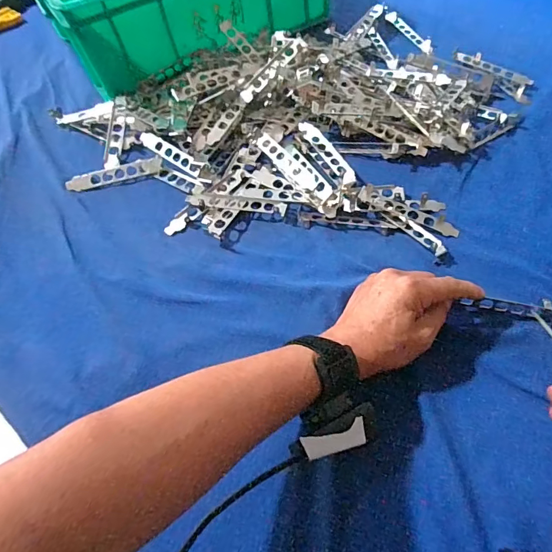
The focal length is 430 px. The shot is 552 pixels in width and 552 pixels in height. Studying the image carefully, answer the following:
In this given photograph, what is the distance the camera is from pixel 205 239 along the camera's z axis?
0.51 meters

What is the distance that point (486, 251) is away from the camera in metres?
0.45

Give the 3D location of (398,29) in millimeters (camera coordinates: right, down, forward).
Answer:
(202, -406, 664)

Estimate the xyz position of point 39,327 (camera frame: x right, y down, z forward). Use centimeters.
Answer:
(-23.7, 5.0, 47.7)

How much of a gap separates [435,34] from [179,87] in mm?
420

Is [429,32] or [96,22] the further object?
[429,32]

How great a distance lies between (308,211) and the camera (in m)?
0.49

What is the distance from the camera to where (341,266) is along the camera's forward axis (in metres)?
0.46

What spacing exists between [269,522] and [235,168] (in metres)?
0.39

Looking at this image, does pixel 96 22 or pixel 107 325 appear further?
pixel 96 22

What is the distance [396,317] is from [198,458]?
0.602 feet

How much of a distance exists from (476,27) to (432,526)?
0.74 meters

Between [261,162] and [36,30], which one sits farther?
[36,30]

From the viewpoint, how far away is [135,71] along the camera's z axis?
62.5cm

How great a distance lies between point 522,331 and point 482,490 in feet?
0.48

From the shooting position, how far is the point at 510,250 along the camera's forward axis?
0.44 metres

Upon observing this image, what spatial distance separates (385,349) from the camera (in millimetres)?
350

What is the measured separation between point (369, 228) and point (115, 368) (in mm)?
297

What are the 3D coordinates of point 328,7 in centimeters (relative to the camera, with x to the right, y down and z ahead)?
(9.0, -46.0, 70.4)

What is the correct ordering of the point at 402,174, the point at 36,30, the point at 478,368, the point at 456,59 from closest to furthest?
the point at 478,368
the point at 402,174
the point at 456,59
the point at 36,30

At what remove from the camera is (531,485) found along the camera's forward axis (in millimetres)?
326

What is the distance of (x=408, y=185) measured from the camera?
502 millimetres

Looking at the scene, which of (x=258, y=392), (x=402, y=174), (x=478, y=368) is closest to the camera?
(x=258, y=392)
